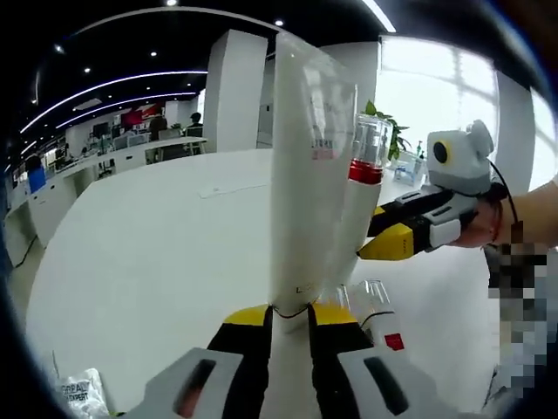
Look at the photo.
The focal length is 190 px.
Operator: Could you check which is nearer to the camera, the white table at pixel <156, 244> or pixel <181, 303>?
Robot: pixel <181, 303>
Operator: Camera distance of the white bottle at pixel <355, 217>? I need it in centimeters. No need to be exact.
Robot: 13 cm
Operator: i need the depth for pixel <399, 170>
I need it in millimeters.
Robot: 720 mm
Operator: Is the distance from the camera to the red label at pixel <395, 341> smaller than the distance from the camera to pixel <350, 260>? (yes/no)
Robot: yes
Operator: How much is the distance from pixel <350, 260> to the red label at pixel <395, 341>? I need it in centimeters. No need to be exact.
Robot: 8 cm
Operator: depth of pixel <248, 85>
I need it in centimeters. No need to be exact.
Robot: 201 cm
